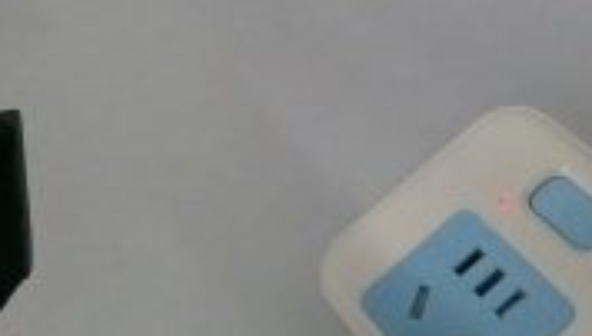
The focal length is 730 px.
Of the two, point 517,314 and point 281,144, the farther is point 281,144.
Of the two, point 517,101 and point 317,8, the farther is point 317,8.
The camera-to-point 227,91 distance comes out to 24 cm.
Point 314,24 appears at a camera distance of 25 cm.
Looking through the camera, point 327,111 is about 23 cm away.
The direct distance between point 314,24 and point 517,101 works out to 7 cm.
